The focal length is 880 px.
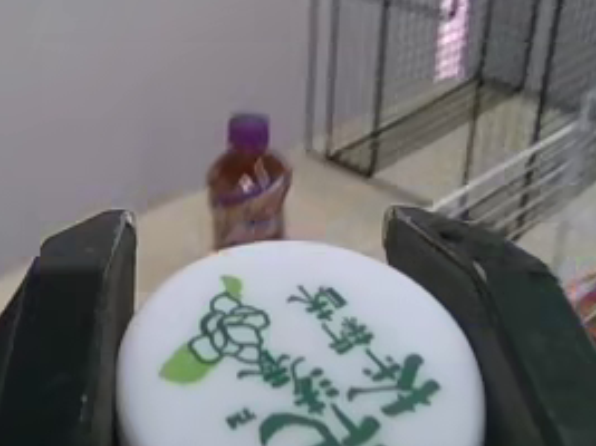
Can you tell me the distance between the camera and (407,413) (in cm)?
7.2

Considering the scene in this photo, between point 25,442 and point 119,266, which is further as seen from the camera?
point 119,266

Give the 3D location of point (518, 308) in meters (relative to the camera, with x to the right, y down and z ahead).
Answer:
(0.018, 0.007, 0.076)

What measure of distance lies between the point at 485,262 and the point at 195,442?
0.031 meters

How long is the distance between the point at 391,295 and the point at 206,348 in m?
0.018

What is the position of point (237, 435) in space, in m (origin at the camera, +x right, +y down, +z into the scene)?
(-0.005, 0.016, 0.069)

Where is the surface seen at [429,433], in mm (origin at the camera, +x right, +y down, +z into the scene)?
(10, 16, 71)

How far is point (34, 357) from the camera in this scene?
67mm

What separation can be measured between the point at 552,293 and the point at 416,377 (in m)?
0.014

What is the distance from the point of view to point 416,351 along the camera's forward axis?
7.7cm

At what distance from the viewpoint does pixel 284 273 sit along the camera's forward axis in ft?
0.271

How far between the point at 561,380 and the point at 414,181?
74.5 centimetres

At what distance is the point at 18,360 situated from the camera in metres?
0.067

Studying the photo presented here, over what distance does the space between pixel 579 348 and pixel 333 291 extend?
0.021 meters

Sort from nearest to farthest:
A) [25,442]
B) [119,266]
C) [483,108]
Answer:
1. [25,442]
2. [119,266]
3. [483,108]

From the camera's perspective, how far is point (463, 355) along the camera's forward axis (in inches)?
3.01

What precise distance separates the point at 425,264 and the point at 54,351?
1.52 inches

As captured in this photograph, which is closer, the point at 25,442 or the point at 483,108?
the point at 25,442

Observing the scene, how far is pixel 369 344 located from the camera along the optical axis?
3.02 inches

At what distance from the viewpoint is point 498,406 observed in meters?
0.072

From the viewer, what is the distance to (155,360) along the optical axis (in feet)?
0.244

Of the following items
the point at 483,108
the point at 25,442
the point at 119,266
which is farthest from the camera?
the point at 483,108
